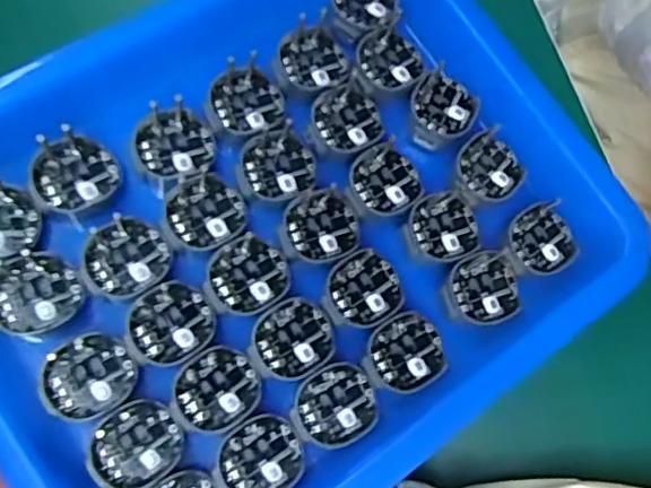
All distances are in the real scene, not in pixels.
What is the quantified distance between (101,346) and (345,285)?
8.3 cm

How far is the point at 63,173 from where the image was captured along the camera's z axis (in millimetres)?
220

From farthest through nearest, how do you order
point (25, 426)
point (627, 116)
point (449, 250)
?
point (627, 116), point (449, 250), point (25, 426)

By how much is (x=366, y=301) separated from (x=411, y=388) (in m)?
0.033

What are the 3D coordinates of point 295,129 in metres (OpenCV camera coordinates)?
(-0.011, -0.042, 0.237)

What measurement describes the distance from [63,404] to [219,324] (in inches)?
2.13

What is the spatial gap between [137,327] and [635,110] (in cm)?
25.8

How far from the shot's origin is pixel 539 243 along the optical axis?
24.2 centimetres

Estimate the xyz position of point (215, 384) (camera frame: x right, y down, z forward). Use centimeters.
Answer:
(-3.6, 4.6, 21.4)

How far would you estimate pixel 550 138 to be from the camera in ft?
0.818

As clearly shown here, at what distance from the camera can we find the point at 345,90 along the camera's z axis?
24.4 cm

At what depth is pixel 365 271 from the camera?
230mm

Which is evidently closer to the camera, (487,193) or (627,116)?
(487,193)

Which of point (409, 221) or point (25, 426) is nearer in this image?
point (25, 426)

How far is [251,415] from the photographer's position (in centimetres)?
21.3

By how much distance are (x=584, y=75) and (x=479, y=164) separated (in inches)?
5.32

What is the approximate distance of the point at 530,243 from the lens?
0.242 metres

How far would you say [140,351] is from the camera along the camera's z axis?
0.212m

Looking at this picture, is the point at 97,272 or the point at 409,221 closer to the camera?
the point at 97,272

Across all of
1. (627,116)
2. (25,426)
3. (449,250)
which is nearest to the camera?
(25,426)

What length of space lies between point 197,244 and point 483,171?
0.109m

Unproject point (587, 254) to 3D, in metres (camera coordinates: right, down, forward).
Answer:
(0.094, 0.004, 0.235)

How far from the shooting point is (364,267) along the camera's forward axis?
23.0 cm
